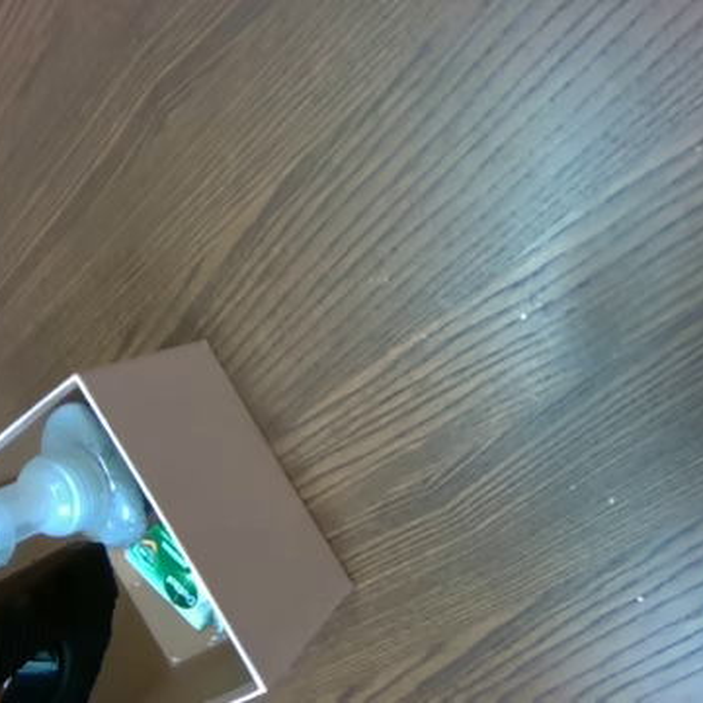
How much farther forward along the gripper's axis is the bottle than the fingertips? Use a full sentence.
Along the tool axis, the bottle sits beyond the tool tip by 17.9 centimeters.
Say whether the arm needs to shift left or right to align with the green soap packet. Use a full sentence.
Relative to my fingers, the green soap packet is on my left.
Along the approach axis only, how far from the fingertips to the green soap packet? Use a full sentence.
The gripper's remaining advance to be level with the green soap packet is 25.6 centimeters.
Is the bottle found on the right side of the jaws from the camera's view?
No.
